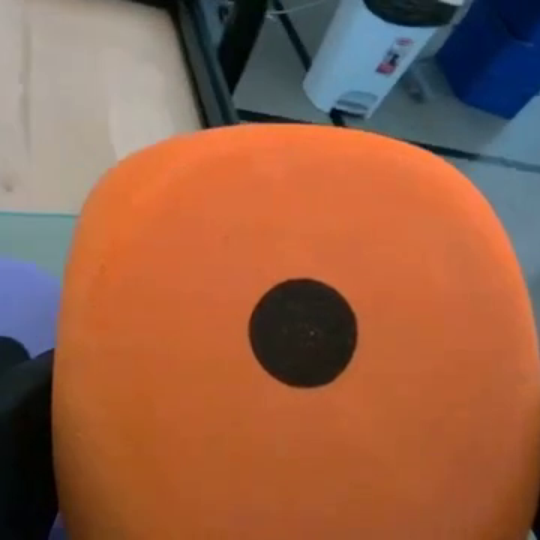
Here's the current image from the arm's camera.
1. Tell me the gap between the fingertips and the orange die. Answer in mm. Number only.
42
